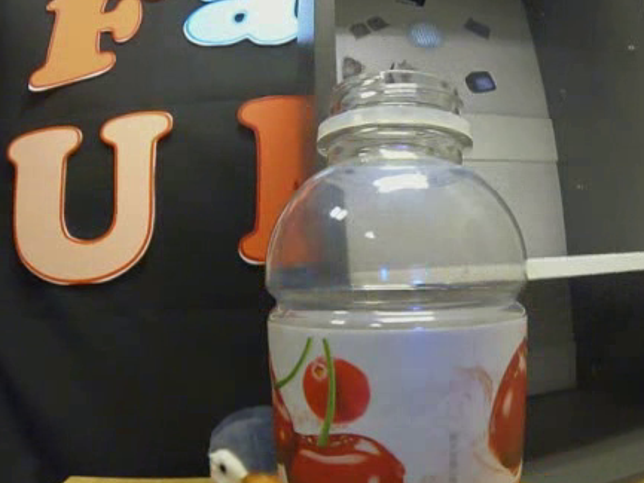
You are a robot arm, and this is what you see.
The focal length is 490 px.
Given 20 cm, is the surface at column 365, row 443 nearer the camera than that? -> yes
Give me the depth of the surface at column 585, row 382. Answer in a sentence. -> It's about 53 cm away.
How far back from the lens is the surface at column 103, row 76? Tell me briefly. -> About 80 cm.
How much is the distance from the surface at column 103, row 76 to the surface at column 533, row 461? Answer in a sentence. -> The distance is about 95 cm.
